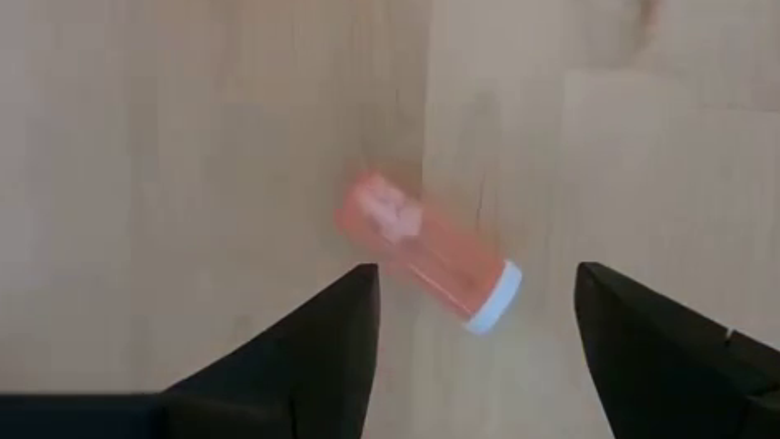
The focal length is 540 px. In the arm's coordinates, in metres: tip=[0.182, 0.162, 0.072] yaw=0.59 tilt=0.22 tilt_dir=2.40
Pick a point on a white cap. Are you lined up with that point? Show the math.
White cap: at (491, 312)
Going straight down, the gripper lands at: (468, 212)
Gap right in the image ≈ 0.007 m
Gap up in the image ≈ -0.030 m
Image right, in the arm's axes = (cos(yaw), sin(yaw)) = (cos(0.59), sin(0.59)) = (0.831, 0.556)
Image up, in the arm's axes = (-sin(yaw), cos(yaw)) = (-0.556, 0.831)
Move = gap right * image right + gap up * image up = 0.007 * (0.831, 0.556) + (-0.030) * (-0.556, 0.831) = (0.022, -0.021) m
Goal = tip + move = (0.182, 0.162) + (0.022, -0.021) = (0.204, 0.141) m
Length of the move = sqrt(0.022^2 + (-0.021)^2) = 0.030 m
Lined up (within 0.02 m)? 0.030 >= 0.02, so no
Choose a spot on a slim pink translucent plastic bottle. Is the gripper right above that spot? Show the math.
Slim pink translucent plastic bottle: at (401, 229)
Going straight down, the gripper lands at: (468, 212)
Gap right in the image ≈ -0.023 m
Gap up in the image ≈ -0.005 m
Image right, in the arm's axes = (cos(yaw), sin(yaw)) = (cos(0.59), sin(0.59)) = (0.831, 0.556)
Image up, in the arm's axes = (-sin(yaw), cos(yaw)) = (-0.556, 0.831)
Move = gap right * image right + gap up * image up = -0.023 * (0.831, 0.556) + (-0.005) * (-0.556, 0.831) = (-0.016, -0.017) m
Goal = tip + move = (0.182, 0.162) + (-0.016, -0.017) = (0.166, 0.145) m
Length of the move = sqrt((-0.016)^2 + (-0.017)^2) = 0.023 m
Lined up (within 0.02 m)? 0.023 >= 0.02, so no
